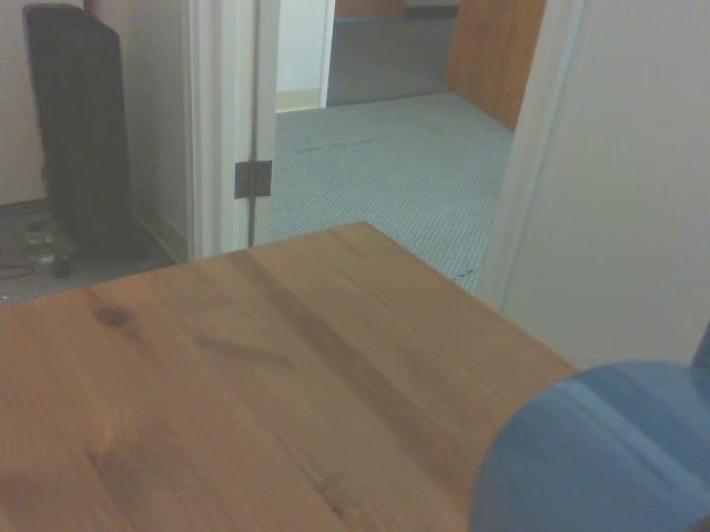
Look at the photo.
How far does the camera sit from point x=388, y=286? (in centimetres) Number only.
54.8
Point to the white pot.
White pot not visible.
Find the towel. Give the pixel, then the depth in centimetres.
Not visible.
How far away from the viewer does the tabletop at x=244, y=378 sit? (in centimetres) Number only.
43.6
